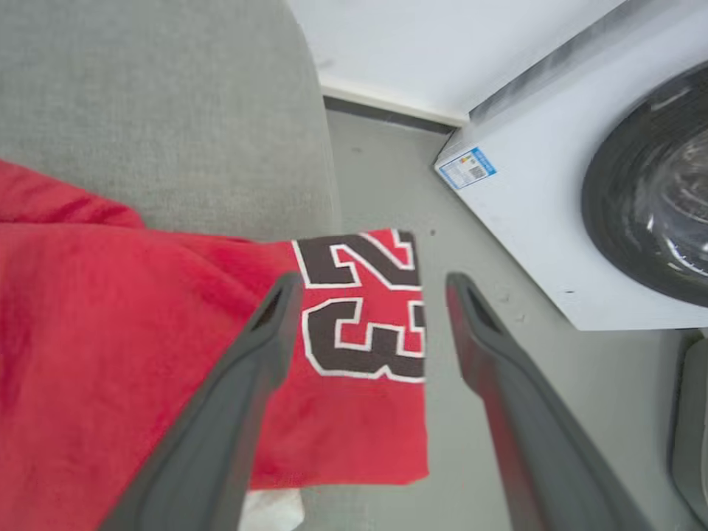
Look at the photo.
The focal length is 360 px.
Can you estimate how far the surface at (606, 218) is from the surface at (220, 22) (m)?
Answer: ~0.653 metres.
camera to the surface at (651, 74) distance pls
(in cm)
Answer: ~44.0 centimetres.
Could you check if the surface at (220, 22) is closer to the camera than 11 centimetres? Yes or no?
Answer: No.
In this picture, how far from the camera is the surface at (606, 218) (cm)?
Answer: ~61.1 centimetres.
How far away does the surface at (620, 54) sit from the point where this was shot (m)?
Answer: ~0.444 metres.
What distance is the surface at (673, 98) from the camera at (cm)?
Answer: ~41.4 centimetres.
